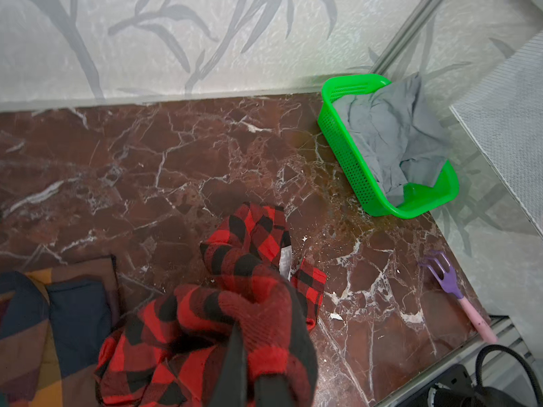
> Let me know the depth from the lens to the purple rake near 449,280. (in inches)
22.8in
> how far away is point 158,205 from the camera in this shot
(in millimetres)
442mm
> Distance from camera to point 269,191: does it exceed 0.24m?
yep
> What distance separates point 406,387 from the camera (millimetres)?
471mm
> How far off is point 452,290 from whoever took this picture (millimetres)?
575mm
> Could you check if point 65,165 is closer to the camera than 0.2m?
nope
